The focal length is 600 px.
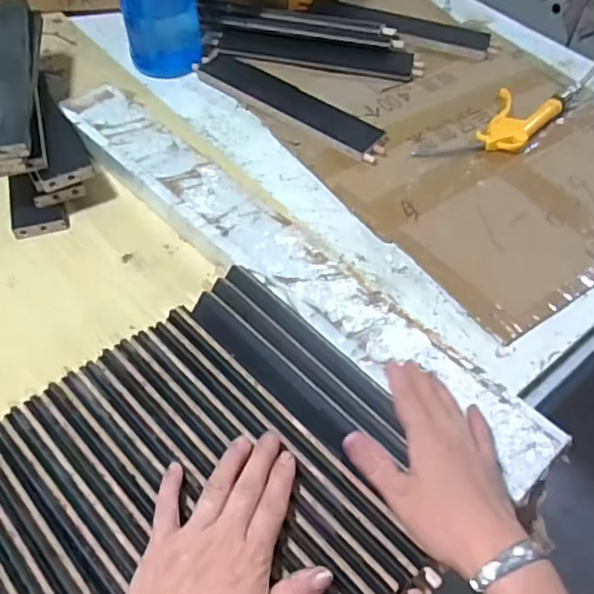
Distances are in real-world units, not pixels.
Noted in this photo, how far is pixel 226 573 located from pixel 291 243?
326 millimetres

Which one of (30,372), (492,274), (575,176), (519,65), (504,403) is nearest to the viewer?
(504,403)

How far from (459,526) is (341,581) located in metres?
0.09

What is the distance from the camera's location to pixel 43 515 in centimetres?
42.7

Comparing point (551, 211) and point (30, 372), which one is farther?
point (551, 211)

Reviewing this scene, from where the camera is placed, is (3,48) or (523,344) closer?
(523,344)

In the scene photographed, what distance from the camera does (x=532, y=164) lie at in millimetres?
766

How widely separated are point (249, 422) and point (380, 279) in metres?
0.25

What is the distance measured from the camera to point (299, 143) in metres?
0.77

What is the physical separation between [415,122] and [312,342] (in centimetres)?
41.5

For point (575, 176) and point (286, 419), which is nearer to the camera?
point (286, 419)

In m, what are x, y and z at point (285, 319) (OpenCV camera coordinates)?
(-0.011, 0.020, 0.549)

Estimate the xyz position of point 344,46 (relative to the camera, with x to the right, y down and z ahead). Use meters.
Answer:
(0.070, -0.370, 0.885)

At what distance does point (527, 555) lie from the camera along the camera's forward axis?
363mm

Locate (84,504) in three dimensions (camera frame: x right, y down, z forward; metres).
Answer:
(-0.154, 0.150, 0.433)

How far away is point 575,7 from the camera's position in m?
1.72

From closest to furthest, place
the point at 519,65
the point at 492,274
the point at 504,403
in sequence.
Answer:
the point at 504,403 < the point at 492,274 < the point at 519,65

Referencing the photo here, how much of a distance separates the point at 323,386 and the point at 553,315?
0.28 meters

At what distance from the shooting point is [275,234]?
2.012 feet

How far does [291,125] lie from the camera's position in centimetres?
78.5

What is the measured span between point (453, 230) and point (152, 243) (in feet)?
1.11

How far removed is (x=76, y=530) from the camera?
16.62 inches

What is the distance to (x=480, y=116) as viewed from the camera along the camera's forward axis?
0.81 metres
